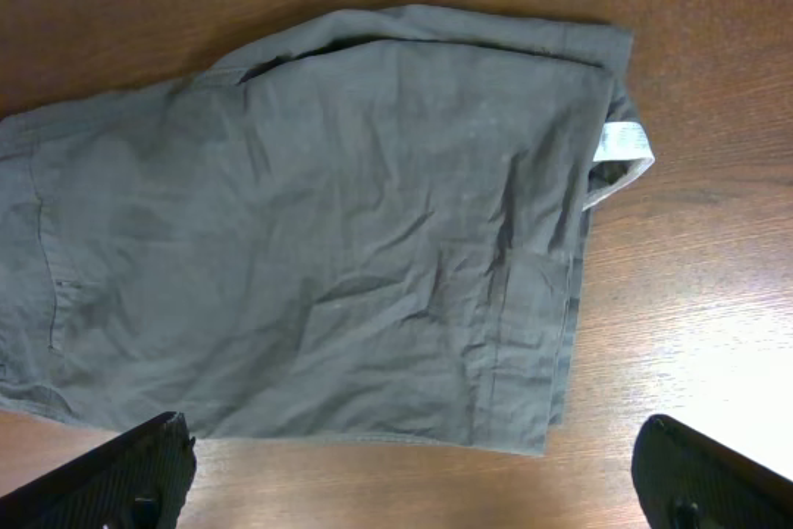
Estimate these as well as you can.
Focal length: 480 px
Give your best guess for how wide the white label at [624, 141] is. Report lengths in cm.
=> To grasp the white label at [624, 141], the gripper must open about 3.0 cm.
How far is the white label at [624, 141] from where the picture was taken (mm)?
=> The range from the camera to the white label at [624, 141] is 314 mm.
